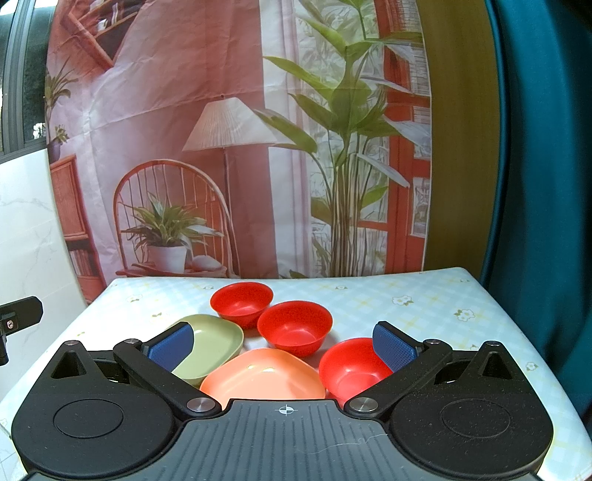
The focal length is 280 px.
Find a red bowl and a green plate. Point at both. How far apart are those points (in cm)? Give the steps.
Red bowl: pixel (296, 328), depth ≈ 47.1 cm
Green plate: pixel (218, 338), depth ≈ 46.4 cm
Difference across the image ≈ 13.8 cm
Depth difference = 47.1 - 46.4 = 0.7 cm
Distance = sqrt(difference across the image^2 + depth difference^2) = sqrt(13.8^2 + 0.7^2) = 13.8 cm
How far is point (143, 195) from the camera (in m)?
0.715
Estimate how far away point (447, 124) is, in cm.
53.1
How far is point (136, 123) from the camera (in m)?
0.627
